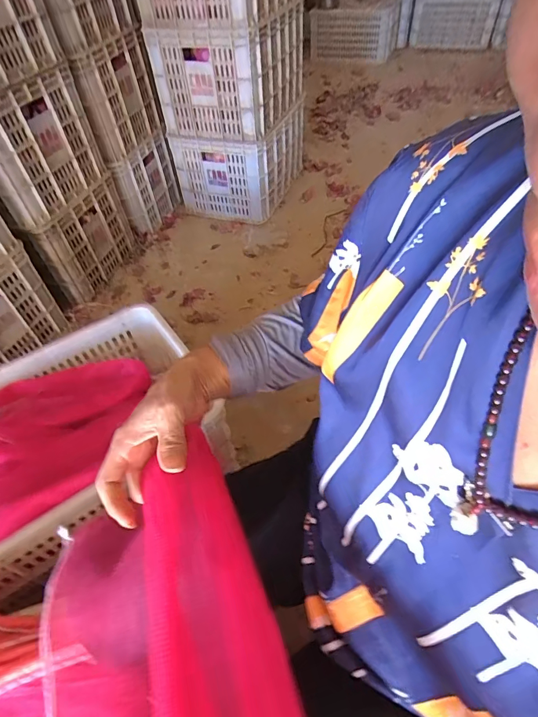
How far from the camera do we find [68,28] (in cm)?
109.3

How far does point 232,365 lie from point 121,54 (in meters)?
1.326

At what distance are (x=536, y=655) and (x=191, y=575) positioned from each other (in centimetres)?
23.9

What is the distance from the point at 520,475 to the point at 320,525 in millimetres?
212

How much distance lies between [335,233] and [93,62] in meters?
0.870

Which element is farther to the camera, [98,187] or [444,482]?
[98,187]

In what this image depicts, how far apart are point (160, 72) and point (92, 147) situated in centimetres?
31.6

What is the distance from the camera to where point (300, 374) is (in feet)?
1.535

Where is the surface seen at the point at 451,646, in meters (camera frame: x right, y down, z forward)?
(0.115, 0.181, 0.252)

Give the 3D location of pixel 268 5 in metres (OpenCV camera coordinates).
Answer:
(-0.002, -0.956, 1.083)

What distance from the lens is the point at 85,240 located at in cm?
123.0

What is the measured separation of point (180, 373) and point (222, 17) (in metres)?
1.117

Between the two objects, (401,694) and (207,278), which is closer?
(401,694)

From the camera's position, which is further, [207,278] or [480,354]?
[207,278]

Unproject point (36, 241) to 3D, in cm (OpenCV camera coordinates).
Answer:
(-63.6, -32.1, 109.2)

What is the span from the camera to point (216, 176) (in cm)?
140.1

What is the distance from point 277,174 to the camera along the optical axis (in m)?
1.457

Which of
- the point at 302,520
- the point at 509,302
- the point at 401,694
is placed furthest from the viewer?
the point at 302,520

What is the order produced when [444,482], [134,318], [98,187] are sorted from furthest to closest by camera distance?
[98,187] → [134,318] → [444,482]

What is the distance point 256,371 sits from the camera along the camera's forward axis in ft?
1.413

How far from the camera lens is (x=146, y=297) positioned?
1.305 m

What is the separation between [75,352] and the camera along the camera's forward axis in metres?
0.818

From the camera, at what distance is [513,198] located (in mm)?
195
